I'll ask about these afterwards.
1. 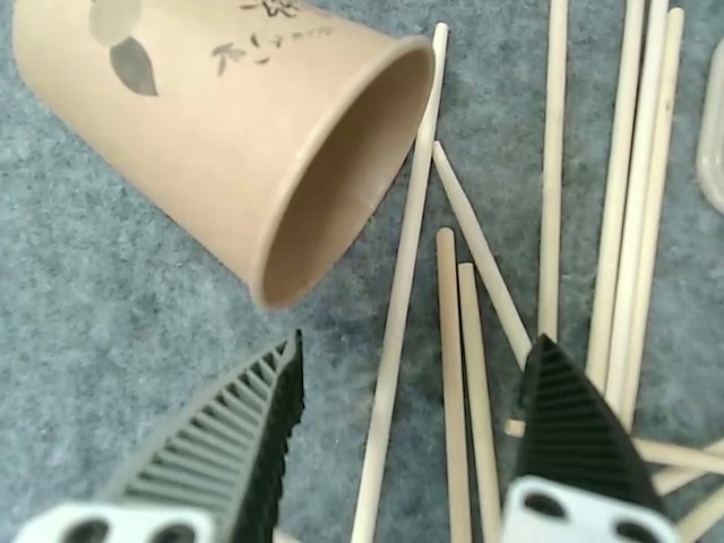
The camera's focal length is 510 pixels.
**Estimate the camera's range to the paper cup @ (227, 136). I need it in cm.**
~9.2 centimeters.

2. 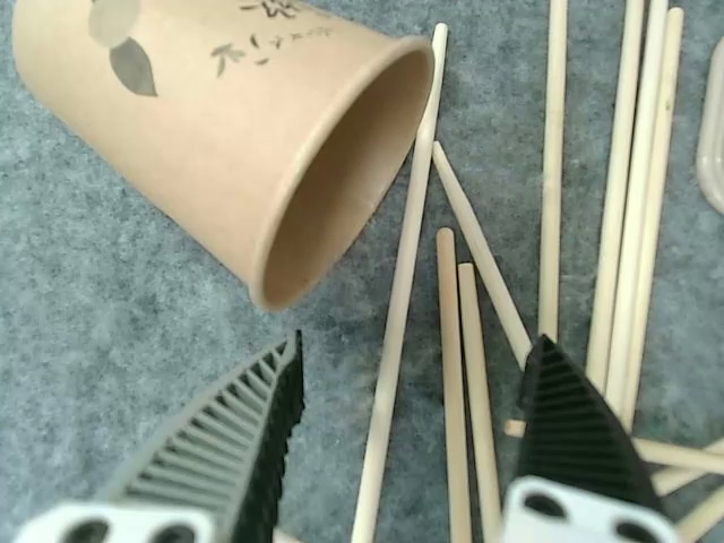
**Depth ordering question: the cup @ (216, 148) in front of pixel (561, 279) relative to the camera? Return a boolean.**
True

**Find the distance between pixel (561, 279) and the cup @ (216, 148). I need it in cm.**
~11.3 centimeters.

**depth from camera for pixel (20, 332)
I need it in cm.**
~15.6 centimeters.

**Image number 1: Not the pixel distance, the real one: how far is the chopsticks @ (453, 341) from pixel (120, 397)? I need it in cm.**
~9.9 centimeters.

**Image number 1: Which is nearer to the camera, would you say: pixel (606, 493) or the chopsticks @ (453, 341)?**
Pixel (606, 493).

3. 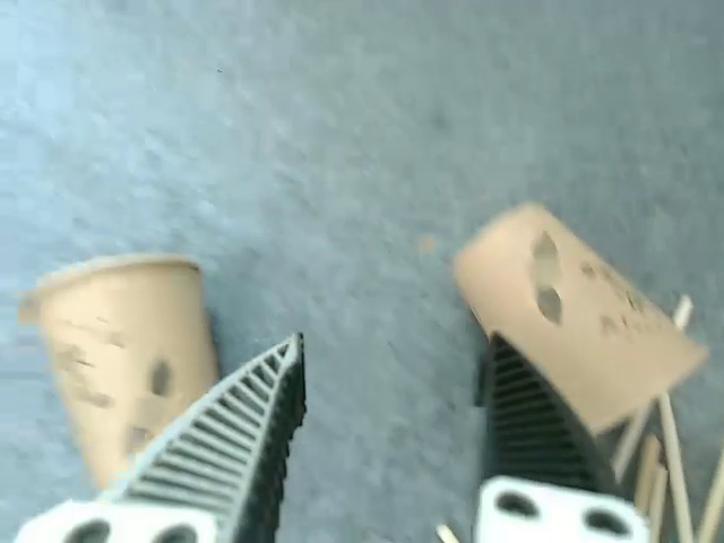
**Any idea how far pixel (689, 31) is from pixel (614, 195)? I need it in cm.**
~11.1 centimeters.

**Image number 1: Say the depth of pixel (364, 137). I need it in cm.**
~14.5 centimeters.

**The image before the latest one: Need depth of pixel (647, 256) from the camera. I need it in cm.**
~14.8 centimeters.

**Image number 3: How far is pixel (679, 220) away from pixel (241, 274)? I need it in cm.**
~22.7 centimeters.

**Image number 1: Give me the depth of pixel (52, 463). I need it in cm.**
~15.1 centimeters.

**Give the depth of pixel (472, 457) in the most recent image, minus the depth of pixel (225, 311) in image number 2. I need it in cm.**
8.3 centimeters.

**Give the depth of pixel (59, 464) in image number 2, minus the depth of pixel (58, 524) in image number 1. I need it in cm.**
8.3 centimeters.

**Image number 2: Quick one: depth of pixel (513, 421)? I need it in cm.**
~15.1 centimeters.

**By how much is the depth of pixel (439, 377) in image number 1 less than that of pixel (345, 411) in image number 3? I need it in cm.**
8.8 centimeters.

